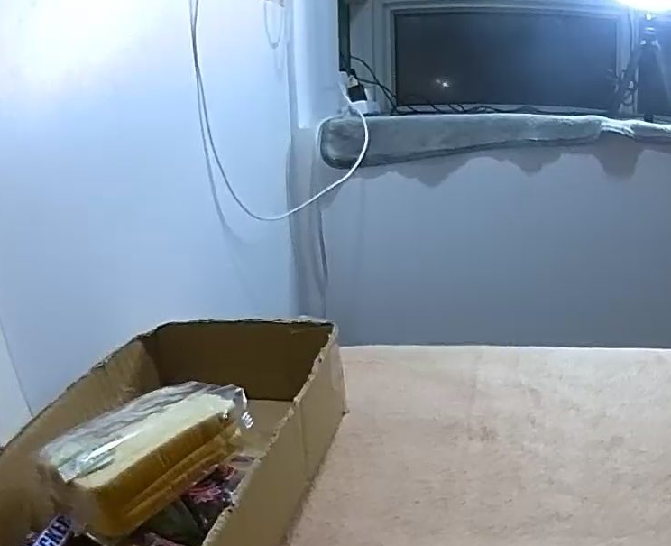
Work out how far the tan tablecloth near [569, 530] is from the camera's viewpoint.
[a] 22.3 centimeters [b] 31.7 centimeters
[a]

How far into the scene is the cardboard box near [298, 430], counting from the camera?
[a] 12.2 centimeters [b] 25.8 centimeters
[b]

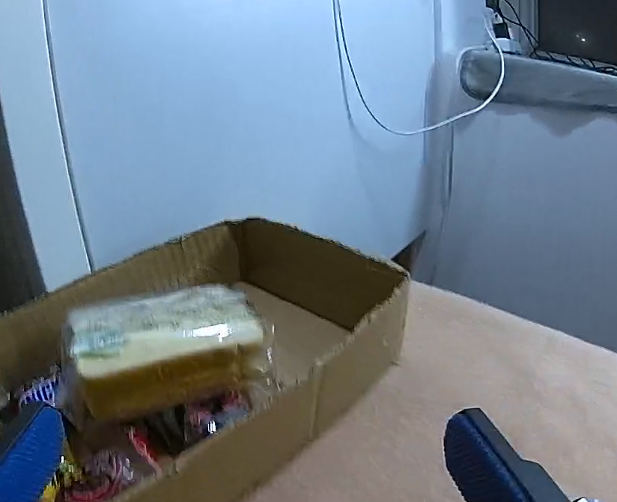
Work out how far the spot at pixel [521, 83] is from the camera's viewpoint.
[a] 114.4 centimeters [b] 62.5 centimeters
[b]

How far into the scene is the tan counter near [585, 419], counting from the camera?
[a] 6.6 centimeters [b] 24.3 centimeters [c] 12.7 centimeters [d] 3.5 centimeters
[b]

